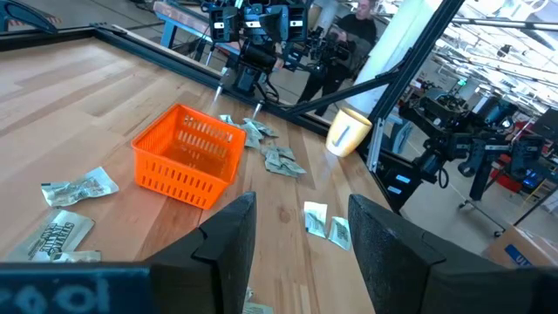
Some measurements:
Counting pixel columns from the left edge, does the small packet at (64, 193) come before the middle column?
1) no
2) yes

2

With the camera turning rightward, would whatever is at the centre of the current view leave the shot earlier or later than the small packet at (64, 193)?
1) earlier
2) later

2

